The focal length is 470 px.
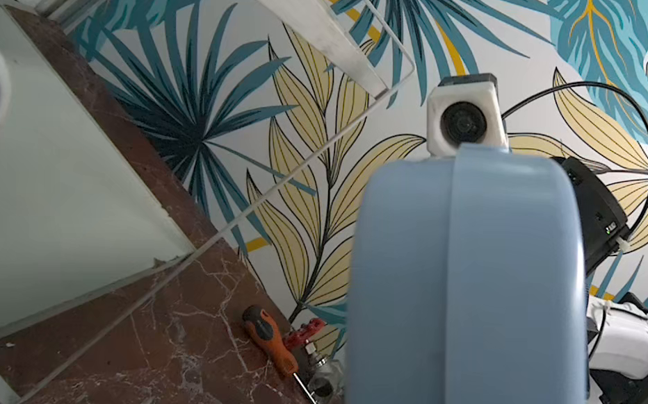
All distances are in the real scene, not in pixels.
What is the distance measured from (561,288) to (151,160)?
0.772 m

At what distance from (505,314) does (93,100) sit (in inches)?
31.22

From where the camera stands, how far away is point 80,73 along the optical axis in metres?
0.795

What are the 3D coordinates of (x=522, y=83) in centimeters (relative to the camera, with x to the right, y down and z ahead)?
(31.8, -18.1, 69.8)

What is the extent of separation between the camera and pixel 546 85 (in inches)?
27.08

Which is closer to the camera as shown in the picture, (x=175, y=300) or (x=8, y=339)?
(x=8, y=339)

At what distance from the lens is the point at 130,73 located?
0.864m

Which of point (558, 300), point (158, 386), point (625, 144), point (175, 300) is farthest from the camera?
point (625, 144)

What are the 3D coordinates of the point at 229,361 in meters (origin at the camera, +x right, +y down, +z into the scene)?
(-0.101, 0.175, 0.611)

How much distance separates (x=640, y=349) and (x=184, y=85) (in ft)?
2.463

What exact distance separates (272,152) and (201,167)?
0.116 meters

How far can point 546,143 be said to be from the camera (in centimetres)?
69.7

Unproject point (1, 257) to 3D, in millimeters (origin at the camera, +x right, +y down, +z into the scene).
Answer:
(-131, 22, 250)

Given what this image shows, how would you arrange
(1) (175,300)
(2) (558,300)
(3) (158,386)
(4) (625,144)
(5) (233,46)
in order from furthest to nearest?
1. (5) (233,46)
2. (4) (625,144)
3. (1) (175,300)
4. (3) (158,386)
5. (2) (558,300)

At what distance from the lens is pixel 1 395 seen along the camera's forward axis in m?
0.404

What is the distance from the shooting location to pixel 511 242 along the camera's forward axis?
0.228 ft

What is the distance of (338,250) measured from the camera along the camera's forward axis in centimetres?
80.4

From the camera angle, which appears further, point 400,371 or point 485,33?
point 485,33

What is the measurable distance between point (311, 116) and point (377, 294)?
73.2 centimetres

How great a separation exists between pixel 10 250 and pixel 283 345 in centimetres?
46.0

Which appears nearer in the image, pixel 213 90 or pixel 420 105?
pixel 420 105

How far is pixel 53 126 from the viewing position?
340 mm

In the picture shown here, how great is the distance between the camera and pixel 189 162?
0.852m
